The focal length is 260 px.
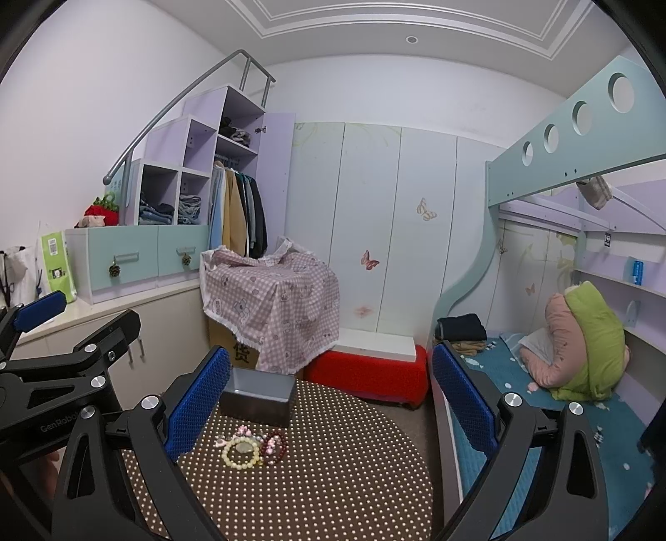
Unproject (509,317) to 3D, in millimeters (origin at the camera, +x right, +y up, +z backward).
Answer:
(1302, -288, -1503)

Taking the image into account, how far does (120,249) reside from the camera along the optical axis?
0.793 meters

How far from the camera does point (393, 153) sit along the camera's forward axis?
1.580m

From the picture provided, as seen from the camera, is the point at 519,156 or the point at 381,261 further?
the point at 381,261

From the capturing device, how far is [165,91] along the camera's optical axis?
3.449ft

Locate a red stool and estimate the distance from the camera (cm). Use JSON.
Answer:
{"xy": [371, 373], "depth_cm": 146.6}

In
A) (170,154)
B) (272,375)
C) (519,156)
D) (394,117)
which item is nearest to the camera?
(272,375)

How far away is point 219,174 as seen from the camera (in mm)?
1333

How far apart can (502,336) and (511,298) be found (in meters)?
0.281

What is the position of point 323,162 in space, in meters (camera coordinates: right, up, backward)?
(-0.035, 0.824, -1.710)

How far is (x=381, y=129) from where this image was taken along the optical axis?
62.05 inches

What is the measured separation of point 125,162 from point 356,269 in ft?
4.990

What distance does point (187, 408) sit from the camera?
0.073 metres

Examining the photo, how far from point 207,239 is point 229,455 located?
4.065 ft

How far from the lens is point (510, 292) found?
1481mm

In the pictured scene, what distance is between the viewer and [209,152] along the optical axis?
1.264m

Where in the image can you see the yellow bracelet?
(242, 454)

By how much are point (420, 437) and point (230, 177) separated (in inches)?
74.09

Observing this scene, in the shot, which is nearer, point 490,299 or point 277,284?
point 277,284
